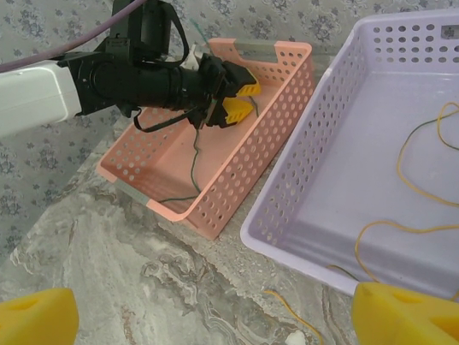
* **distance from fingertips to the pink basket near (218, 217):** 0.321 m
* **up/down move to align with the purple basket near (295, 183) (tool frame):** 0.097 m down
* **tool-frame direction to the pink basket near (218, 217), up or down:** down
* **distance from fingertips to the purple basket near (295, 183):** 0.300 m
